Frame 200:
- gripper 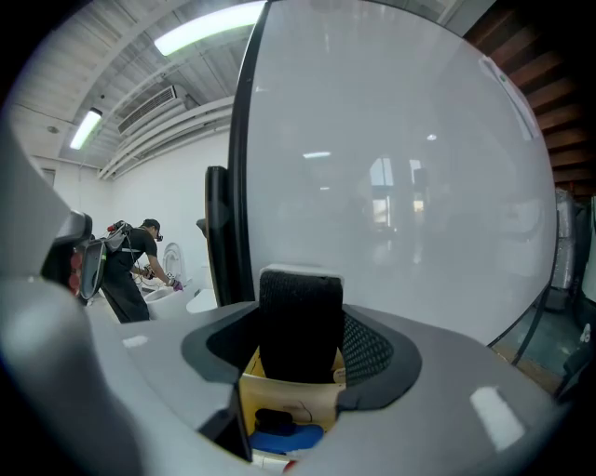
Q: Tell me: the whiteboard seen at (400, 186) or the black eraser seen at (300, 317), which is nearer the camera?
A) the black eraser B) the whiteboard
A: A)
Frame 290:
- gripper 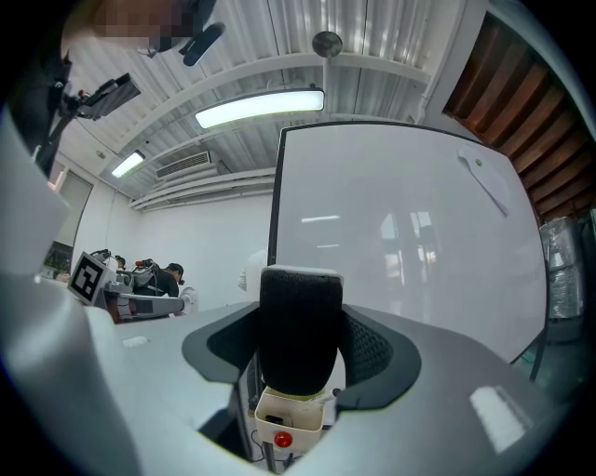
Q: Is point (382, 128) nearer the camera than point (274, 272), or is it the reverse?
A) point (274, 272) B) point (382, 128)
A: A)
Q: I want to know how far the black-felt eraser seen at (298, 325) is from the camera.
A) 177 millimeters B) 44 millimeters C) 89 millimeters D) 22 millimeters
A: C)
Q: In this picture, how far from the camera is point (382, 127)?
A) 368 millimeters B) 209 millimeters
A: A)
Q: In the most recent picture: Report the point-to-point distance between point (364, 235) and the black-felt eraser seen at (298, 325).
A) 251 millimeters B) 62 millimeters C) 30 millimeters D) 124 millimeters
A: A)
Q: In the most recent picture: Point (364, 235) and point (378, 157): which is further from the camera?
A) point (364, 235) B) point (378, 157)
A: B)
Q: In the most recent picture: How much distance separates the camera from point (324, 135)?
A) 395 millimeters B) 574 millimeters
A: A)
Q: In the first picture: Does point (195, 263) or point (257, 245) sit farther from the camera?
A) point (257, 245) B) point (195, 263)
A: B)
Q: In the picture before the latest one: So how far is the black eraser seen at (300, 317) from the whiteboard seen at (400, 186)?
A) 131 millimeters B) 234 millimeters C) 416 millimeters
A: A)
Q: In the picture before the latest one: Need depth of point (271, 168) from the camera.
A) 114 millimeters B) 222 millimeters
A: A)
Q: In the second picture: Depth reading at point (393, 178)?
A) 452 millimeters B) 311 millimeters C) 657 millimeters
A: B)
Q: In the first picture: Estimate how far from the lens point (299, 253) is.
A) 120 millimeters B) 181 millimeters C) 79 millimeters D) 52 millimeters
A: A)
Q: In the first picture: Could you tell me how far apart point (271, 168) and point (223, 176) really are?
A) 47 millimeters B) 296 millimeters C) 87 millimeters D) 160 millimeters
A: A)
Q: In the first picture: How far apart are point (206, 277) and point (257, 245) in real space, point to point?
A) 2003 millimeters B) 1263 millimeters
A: A)
